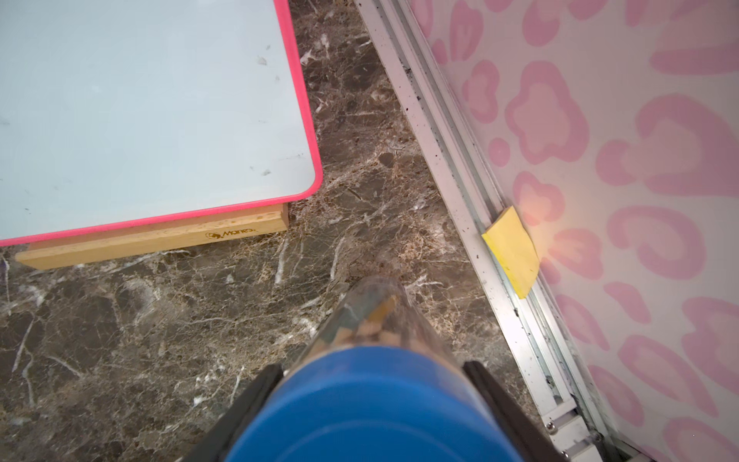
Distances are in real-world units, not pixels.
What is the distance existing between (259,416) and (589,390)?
38.2 centimetres

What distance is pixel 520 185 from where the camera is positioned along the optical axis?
0.30 meters

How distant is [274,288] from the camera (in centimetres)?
25.5

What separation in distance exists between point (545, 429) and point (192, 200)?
0.38m

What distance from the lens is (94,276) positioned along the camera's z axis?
0.24 metres

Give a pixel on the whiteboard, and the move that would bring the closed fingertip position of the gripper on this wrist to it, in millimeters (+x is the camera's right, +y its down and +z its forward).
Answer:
[140,99], offset (-116, -113, 36)

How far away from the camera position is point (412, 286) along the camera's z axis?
0.26 metres

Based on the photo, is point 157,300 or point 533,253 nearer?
point 157,300

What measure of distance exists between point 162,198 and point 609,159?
344 mm

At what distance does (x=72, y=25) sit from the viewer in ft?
0.34

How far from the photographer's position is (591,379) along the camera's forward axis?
11.68 inches

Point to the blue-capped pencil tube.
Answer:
(373, 320)

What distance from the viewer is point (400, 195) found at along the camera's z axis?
10.79 inches

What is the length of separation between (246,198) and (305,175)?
0.05 m

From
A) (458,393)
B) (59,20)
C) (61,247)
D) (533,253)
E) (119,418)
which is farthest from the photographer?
(533,253)

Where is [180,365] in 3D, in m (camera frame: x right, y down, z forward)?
(-0.174, 0.117, 0.242)

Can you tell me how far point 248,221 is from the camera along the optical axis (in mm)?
200

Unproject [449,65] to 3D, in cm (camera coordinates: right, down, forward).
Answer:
(10.7, -20.0, 33.4)

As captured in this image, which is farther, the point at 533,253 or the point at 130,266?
the point at 533,253
